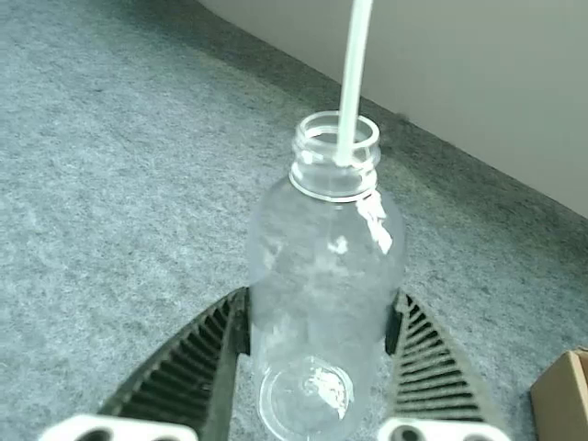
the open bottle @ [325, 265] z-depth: 4.0 inches
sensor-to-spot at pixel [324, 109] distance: 18.3 inches
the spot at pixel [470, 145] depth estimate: 18.0 inches
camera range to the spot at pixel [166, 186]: 12.2 inches
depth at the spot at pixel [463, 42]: 16.7 inches
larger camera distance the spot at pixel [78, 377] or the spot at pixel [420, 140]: The spot at pixel [420, 140]
